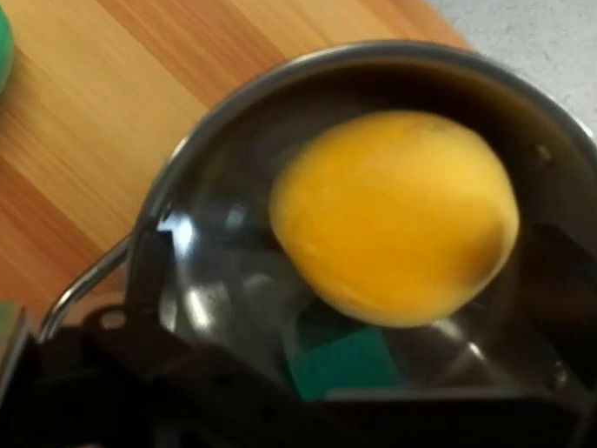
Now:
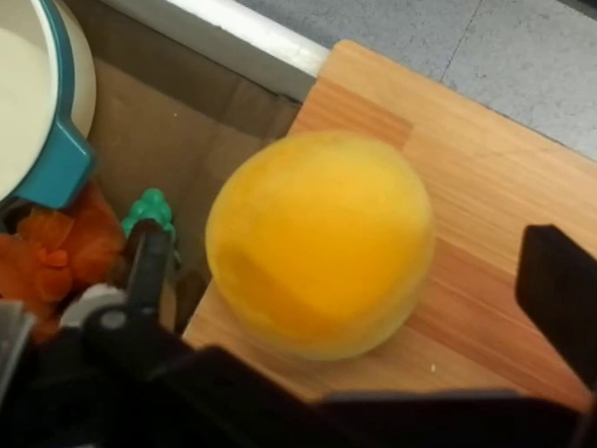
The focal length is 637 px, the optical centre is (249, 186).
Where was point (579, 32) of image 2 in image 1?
out of view
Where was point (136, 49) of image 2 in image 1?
out of view
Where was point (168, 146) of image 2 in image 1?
out of view
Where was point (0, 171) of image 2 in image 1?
out of view
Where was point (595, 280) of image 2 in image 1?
on the gripper
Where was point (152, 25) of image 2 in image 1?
out of view
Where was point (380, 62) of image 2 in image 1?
out of view
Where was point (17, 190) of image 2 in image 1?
out of view
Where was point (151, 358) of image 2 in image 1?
on the gripper
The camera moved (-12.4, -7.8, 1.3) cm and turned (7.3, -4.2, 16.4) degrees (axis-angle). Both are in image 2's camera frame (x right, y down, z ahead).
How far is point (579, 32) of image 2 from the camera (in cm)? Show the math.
In image 1: out of view, so can't triangulate
Depth ≈ 79.1 cm
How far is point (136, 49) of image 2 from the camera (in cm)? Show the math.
In image 1: out of view, so can't triangulate
Depth ≈ 30.5 cm
